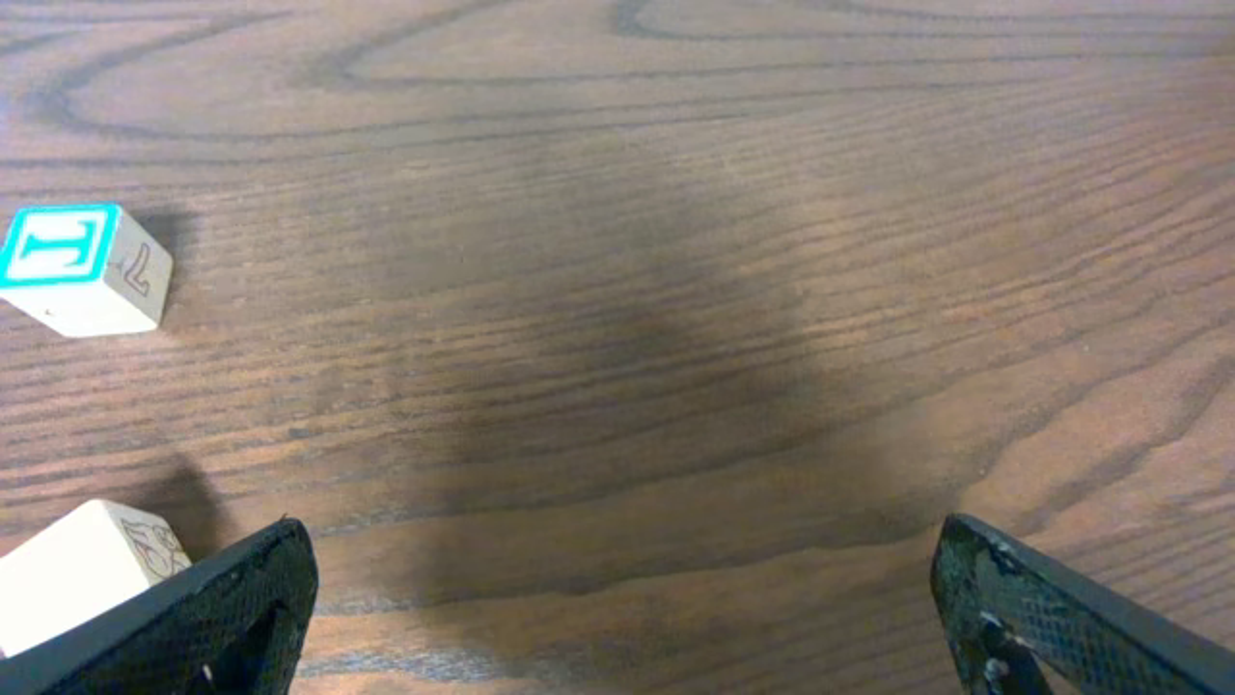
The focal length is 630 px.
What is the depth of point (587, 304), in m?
0.224
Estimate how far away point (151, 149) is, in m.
0.242
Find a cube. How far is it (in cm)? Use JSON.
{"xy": [83, 261], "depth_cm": 18.3}
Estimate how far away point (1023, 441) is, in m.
0.211
